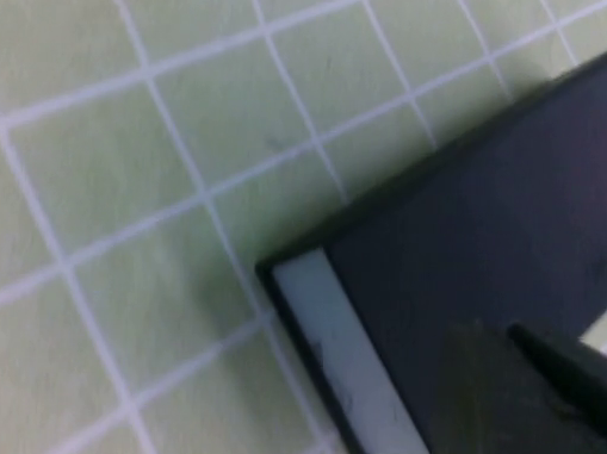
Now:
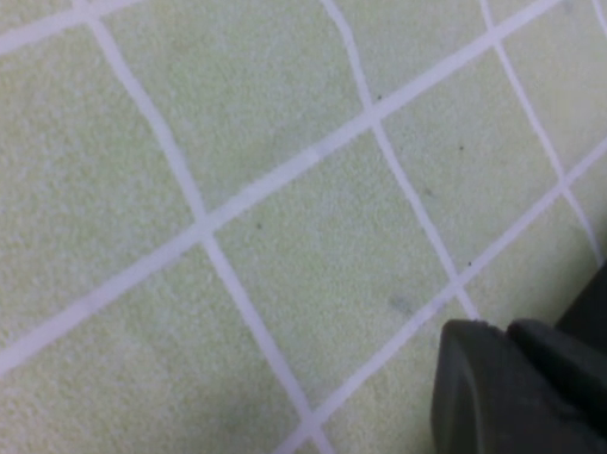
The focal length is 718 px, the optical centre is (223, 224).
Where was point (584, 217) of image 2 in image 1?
[424, 118]
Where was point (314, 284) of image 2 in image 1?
[214, 118]
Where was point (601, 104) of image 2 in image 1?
[448, 50]
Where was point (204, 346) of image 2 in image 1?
[142, 142]
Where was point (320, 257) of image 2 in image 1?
[220, 105]
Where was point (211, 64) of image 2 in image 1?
out of view
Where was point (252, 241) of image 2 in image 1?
[176, 87]
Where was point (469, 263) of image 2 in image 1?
[327, 130]
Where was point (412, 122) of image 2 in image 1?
[293, 37]
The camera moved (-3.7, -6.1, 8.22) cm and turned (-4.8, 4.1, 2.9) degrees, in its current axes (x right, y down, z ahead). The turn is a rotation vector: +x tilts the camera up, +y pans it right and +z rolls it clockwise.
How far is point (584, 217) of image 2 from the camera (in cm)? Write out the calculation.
Same point in image 1: (424, 118)
Lens distortion: small
With the camera's turn undone = (424, 118) rotated by (4.8, -4.1, -2.9) degrees = (365, 49)
Shift in x = 365 - 584 = -219 px
Pixels from centre = 365 - 223 = 142 px
Depth = (focal length × move right - pixels from centre × move ahead) / shift = (718 × (-3.7) - 142 × 8.22) / (-219) = (-2656.6 - 1167.24) / (-219) = -3823.84 / (-219) = 17.5 cm
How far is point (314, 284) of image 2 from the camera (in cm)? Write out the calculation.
Same point in image 1: (214, 118)
Lens distortion: small
With the camera's turn undone = (214, 118) rotated by (4.8, -4.1, -2.9) degrees = (155, 57)
Shift in y = 57 - 284 = -227 px
Pixels from centre = 57 - 224 = -167 px
Depth = (focal length × move down - pixels from centre × move ahead) / shift = (718 × (-6.1) - (-167) × 8.22) / (-227) = (-4379.8 - (-1372.74)) / (-227) = -3007.06 / (-227) = 13.2 cm
